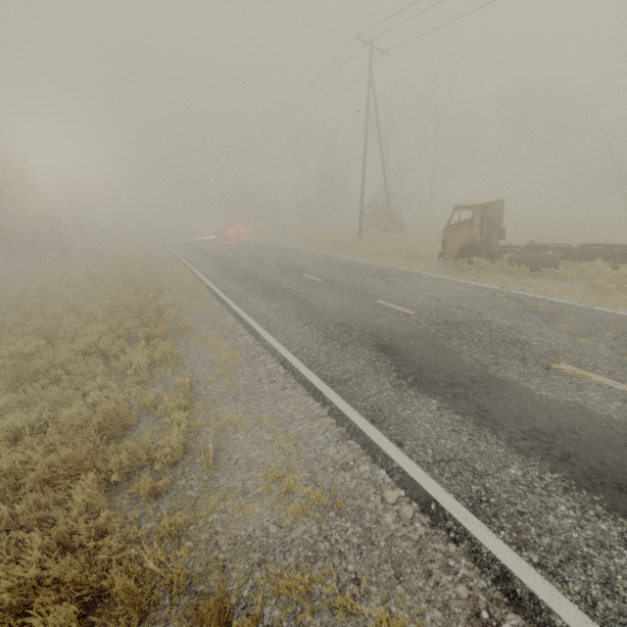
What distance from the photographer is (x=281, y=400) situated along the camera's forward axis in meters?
5.96

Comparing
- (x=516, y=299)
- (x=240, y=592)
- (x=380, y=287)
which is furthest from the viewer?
(x=380, y=287)

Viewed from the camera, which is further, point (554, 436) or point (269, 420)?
point (269, 420)

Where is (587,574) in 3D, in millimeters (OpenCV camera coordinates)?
(2428, 2315, 2779)

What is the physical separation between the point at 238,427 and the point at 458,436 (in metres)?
3.46

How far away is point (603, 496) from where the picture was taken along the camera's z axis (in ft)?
11.0

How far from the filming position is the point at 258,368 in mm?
7164

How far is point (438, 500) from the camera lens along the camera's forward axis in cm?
362

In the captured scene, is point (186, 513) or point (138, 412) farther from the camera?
point (138, 412)

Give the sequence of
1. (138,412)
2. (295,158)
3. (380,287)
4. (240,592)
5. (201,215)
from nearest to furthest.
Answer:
(240,592) < (138,412) < (380,287) < (295,158) < (201,215)

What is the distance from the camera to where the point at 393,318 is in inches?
327

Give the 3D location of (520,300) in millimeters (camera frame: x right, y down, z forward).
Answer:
(5788, -369, 8758)

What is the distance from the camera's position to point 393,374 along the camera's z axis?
235 inches

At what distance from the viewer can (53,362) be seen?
7.72 metres

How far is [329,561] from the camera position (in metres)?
3.27

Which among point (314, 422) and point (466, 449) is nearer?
point (466, 449)

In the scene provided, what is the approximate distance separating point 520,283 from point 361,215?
13.3m

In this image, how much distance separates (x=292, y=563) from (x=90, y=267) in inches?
1046

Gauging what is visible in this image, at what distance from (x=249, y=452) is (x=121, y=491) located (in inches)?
71.3

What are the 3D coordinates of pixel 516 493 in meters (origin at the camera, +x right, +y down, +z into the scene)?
(2.29, 2.03, 3.53)

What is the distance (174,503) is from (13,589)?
1615 millimetres

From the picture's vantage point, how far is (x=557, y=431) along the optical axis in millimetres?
4215
